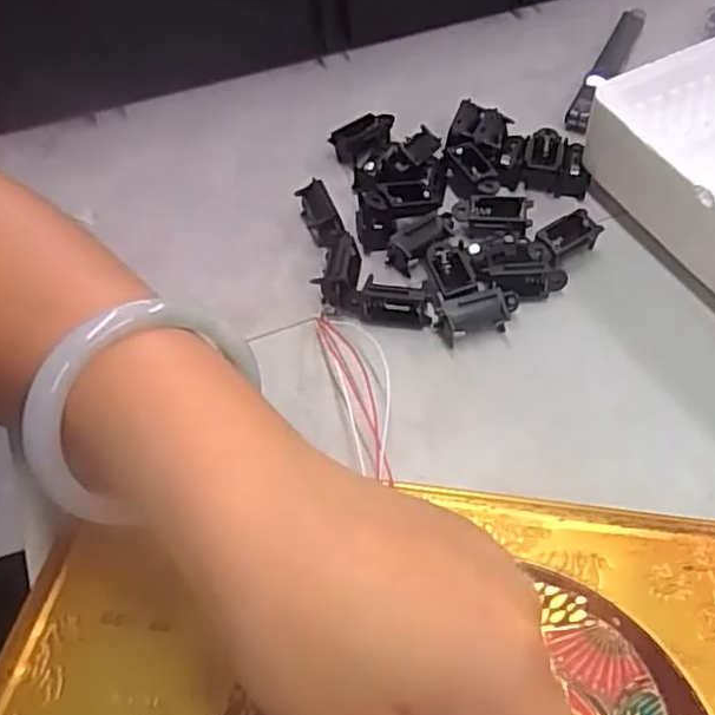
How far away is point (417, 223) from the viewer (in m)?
0.326

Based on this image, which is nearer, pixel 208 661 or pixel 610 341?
pixel 208 661

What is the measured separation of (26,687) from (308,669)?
0.111 meters

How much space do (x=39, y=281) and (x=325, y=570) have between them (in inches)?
5.63

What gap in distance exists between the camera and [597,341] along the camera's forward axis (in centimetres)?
29.9

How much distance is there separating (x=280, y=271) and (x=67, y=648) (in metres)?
0.169

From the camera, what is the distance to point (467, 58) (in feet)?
1.416

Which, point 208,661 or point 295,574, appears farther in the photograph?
point 208,661

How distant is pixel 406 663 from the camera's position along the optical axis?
0.510 feet

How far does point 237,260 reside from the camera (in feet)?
1.118

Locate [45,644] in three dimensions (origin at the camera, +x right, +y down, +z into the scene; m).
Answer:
(-0.090, 0.086, 0.233)

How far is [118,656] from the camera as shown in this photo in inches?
9.00

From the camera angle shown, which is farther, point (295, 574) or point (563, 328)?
point (563, 328)

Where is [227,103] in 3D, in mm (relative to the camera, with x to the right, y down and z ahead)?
(-68, -138, 416)

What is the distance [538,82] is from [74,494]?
13.23 inches

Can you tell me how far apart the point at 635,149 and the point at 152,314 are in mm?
212

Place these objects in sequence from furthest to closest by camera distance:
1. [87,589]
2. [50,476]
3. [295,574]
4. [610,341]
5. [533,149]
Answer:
[533,149] > [610,341] > [87,589] > [50,476] > [295,574]

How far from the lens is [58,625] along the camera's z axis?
235 mm

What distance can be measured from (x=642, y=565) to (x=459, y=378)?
0.344ft

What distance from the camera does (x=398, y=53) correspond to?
43.6 cm

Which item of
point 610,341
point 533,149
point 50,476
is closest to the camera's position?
point 50,476

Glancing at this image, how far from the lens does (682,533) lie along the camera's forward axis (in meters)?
0.229

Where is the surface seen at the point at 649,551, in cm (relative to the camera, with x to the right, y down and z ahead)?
(9.5, 6.3, 22.7)
